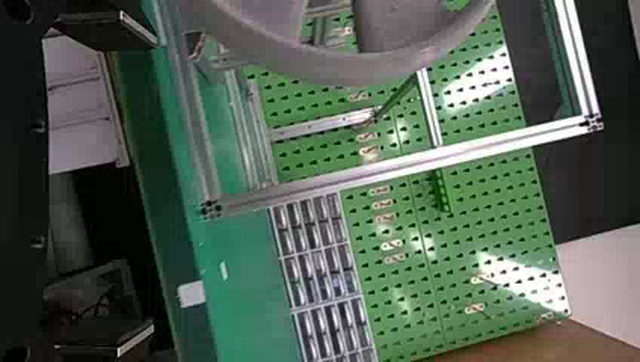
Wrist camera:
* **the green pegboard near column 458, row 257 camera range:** 1194 millimeters
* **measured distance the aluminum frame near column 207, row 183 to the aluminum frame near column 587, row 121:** 416 millimeters
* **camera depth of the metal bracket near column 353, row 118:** 1145 millimeters
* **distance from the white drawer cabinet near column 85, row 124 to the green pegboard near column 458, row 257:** 1221 millimeters
